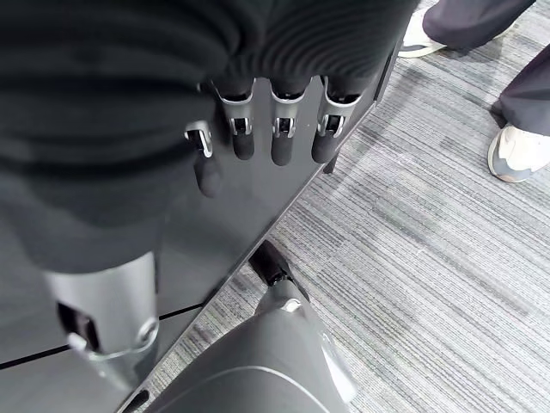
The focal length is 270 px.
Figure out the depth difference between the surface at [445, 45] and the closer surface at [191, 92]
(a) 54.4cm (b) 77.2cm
a
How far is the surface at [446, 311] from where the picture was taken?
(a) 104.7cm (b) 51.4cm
b
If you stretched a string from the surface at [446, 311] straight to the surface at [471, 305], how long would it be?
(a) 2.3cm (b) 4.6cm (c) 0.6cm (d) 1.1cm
b
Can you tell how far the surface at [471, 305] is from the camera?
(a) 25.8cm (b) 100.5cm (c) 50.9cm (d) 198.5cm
c
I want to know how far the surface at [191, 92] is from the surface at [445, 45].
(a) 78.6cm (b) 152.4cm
a
